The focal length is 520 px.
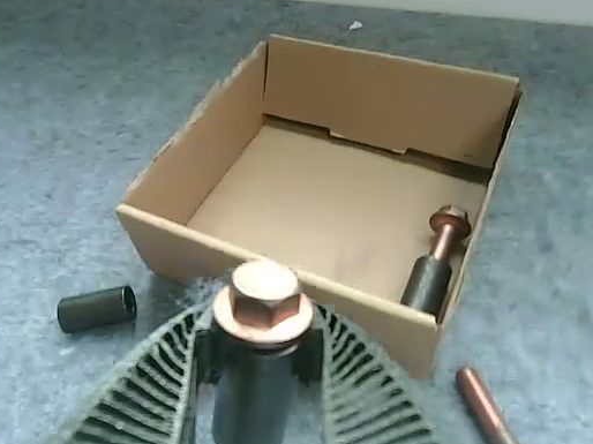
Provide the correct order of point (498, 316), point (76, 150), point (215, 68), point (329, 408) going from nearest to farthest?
point (329, 408), point (498, 316), point (76, 150), point (215, 68)

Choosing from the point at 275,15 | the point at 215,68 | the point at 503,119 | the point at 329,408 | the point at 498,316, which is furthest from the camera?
the point at 275,15

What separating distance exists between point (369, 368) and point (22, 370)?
218mm

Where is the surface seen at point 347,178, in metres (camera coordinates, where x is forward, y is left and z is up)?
(0.307, -0.030, 0.026)

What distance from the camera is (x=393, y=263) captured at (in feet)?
0.87

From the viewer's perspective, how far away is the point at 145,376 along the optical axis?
9.6 centimetres

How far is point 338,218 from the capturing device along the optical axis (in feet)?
0.95

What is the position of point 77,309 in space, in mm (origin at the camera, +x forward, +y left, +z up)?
(255, 107, -43)

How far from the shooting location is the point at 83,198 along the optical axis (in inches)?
12.83

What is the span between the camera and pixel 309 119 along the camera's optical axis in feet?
1.08

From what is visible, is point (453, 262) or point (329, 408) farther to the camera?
point (453, 262)

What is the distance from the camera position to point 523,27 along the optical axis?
0.39 m

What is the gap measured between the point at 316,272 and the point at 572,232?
132 mm

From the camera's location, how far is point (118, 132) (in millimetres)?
365

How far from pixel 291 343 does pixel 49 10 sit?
505 millimetres

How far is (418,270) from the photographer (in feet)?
0.80

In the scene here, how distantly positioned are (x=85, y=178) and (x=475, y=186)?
9.52 inches

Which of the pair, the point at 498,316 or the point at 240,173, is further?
the point at 240,173

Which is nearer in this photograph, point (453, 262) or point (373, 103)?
point (453, 262)

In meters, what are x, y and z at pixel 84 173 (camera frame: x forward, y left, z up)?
(0.340, 0.139, 0.032)

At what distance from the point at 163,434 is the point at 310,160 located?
9.80 inches

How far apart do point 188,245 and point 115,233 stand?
0.303ft

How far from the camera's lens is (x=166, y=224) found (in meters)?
0.23
